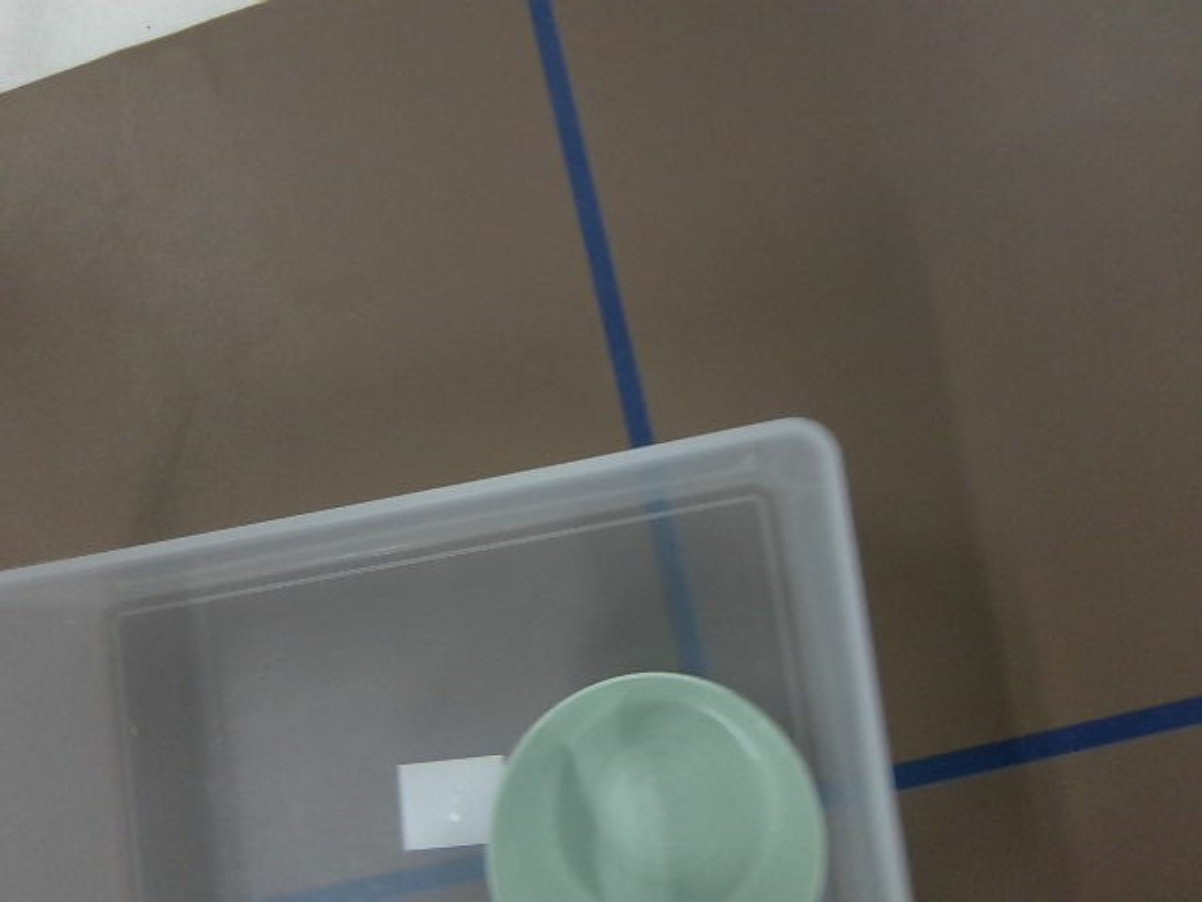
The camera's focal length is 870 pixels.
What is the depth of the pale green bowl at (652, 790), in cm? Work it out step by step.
Physical span ≈ 12.4 cm
Opposite edges: (502, 787), (814, 787)
Span in pixels = 814 − 502 = 312 px
Distance = focal length × physical span / span in pixels = 870 × 12.4 / 312 = 34.6 cm
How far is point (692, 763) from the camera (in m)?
0.36
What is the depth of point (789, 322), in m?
0.40
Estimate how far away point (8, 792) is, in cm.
39.4
